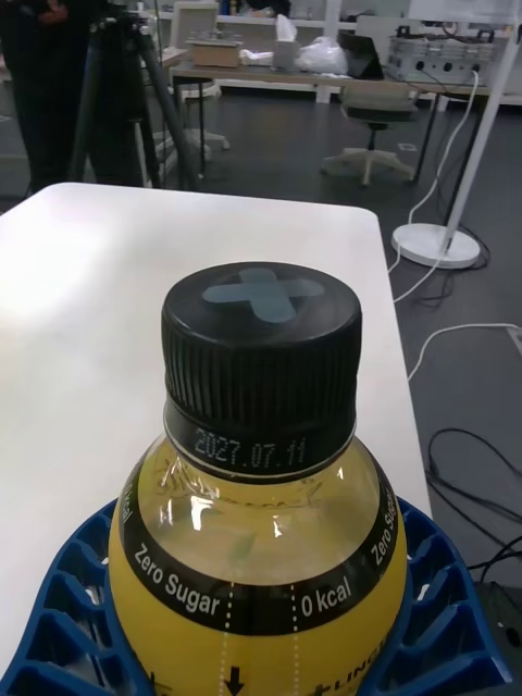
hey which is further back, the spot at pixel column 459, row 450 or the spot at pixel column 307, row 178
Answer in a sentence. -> Of the spot at pixel column 459, row 450 and the spot at pixel column 307, row 178, the more remote from the camera is the spot at pixel column 307, row 178.
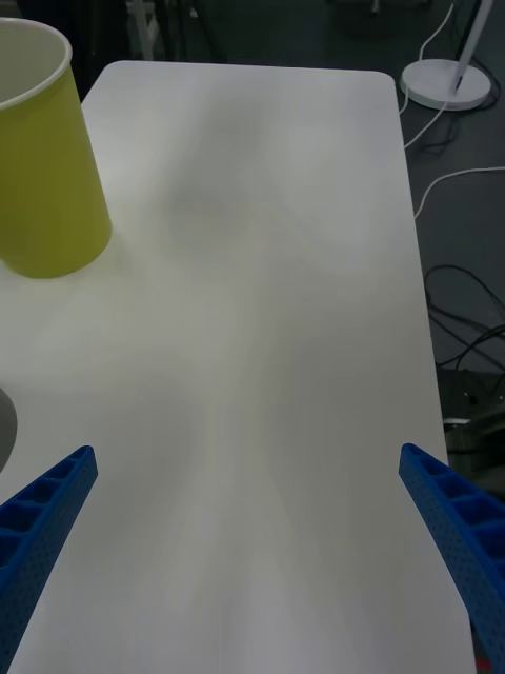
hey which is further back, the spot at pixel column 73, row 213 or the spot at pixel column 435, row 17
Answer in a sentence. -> Of the spot at pixel column 73, row 213 and the spot at pixel column 435, row 17, the more remote from the camera is the spot at pixel column 435, row 17.
